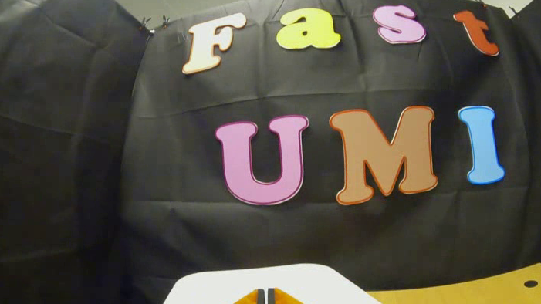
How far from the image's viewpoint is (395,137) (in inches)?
24.29

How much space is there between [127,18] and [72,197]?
830 mm

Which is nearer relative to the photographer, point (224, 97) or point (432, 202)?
point (432, 202)

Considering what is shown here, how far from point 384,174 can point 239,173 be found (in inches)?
16.55

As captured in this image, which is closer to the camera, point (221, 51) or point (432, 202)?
point (432, 202)

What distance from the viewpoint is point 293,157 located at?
0.68 metres

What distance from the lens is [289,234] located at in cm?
67.5

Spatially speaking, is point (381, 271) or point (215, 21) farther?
point (215, 21)

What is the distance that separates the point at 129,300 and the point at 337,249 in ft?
2.67

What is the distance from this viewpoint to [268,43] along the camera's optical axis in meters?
0.78

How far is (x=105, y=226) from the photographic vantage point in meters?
0.66

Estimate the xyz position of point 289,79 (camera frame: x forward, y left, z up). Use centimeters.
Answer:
(72.3, -5.9, 25.4)

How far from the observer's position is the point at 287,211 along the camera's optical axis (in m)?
0.68

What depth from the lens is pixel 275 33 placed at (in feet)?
2.56

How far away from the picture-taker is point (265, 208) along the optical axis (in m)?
0.69

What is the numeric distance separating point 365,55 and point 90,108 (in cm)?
89.6

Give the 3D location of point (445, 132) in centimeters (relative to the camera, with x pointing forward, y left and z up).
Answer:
(58.2, -51.2, 7.8)

